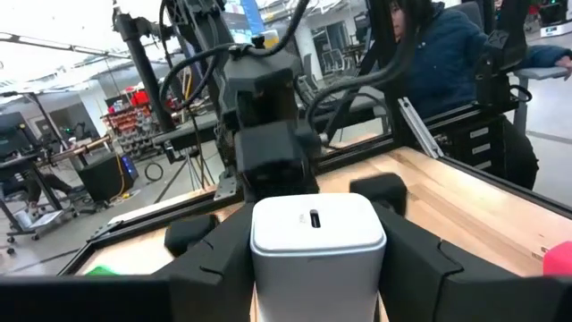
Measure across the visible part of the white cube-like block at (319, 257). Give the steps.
Physical size ≈ 3.5 cm
Edges: (252, 257), (382, 257)
Size in the image = 382 - 252 = 130 px
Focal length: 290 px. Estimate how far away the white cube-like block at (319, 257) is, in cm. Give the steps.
Depth = focal length × physical size / size in the image = 290 × 3.5 / 130 = 7.8 cm
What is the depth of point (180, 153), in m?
1.04
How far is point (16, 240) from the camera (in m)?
3.71
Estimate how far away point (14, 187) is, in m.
3.50
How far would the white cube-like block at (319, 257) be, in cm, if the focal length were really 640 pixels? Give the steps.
Depth = focal length × physical size / size in the image = 640 × 3.5 / 130 = 17.2 cm
